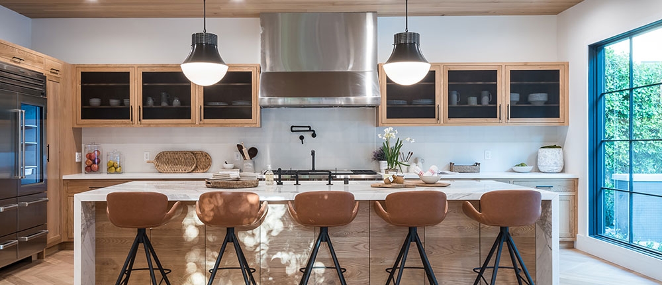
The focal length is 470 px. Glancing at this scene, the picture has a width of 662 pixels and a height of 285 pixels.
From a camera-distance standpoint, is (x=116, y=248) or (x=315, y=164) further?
(x=315, y=164)

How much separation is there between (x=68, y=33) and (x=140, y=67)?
1.06 metres

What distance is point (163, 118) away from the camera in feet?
16.5

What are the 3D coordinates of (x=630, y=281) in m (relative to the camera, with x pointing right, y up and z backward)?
(2.37, -1.10, -3.71)

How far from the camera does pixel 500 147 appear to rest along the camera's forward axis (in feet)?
17.8

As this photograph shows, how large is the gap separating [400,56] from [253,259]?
167 centimetres

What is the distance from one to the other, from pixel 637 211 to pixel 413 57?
2.67 meters

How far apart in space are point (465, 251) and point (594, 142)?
7.64 ft

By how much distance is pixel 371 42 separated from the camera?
5039mm

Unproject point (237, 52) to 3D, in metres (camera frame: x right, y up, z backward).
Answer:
(-1.06, 1.02, -5.31)

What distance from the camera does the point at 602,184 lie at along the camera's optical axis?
15.0 feet

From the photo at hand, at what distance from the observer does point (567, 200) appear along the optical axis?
15.9 ft

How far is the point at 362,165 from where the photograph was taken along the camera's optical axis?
541 cm

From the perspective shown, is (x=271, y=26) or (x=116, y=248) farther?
(x=271, y=26)

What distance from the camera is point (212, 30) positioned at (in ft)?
17.4

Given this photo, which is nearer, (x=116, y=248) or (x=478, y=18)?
(x=116, y=248)

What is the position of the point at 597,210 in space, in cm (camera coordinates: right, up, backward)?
(262, -67, -462)

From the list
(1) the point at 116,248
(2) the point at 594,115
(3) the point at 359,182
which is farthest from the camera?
(2) the point at 594,115

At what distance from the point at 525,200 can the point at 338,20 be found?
292cm

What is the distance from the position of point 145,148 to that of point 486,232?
3883 mm

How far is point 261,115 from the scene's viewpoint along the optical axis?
5.34m

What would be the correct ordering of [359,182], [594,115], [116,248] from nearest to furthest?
[116,248] → [359,182] → [594,115]

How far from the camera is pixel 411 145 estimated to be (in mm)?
5406
